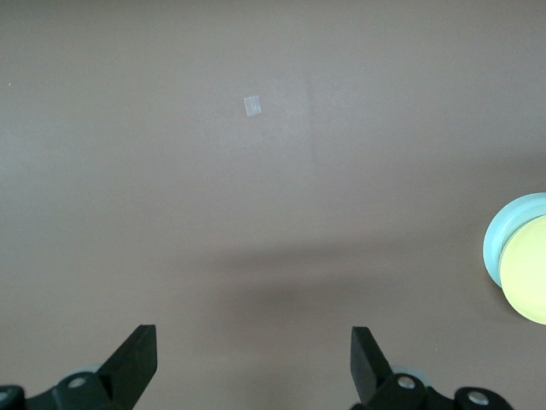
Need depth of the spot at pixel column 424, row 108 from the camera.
Maybe 52.8 centimeters.
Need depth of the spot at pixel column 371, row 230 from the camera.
Maybe 55.8 centimeters.
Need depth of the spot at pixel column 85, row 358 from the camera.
Maybe 61.6 centimeters.
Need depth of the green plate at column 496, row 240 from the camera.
Maybe 52.6 centimeters.
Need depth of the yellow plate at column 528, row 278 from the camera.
Maybe 44.7 centimeters.
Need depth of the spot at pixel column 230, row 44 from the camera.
Maybe 53.0 centimeters.
